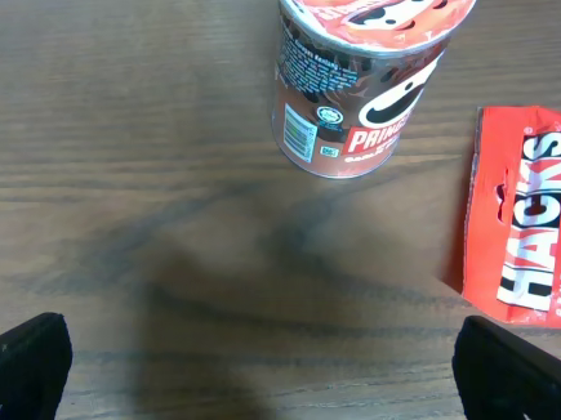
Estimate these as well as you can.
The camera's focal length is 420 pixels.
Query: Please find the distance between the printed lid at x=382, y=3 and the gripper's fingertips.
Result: 10.8 cm
